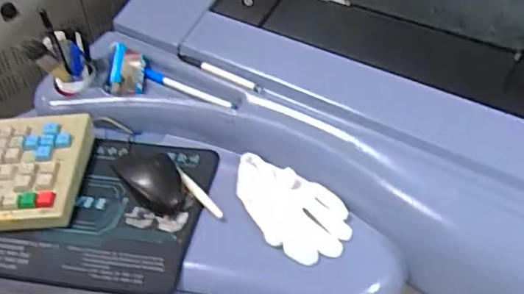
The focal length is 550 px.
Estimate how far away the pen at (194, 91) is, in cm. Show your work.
Opposite edges: (144, 69), (233, 108)
Real size across the line of sight ≈ 12.0 cm
Apparent size = √((233 − 144)² + (108 − 69)²) = 97 px
Distance from the camera = focal length × real size ÷ apparent size = 550 × 12.0 ÷ 97 = 68.0 cm
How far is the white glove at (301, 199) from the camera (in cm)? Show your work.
Opposite edges: (238, 169), (351, 238)
Real size across the line of sight ≈ 14.4 cm
Apparent size = √((351 − 238)² + (238 − 169)²) = 132 px
Distance from the camera = focal length × real size ÷ apparent size = 550 × 14.4 ÷ 132 = 60.0 cm
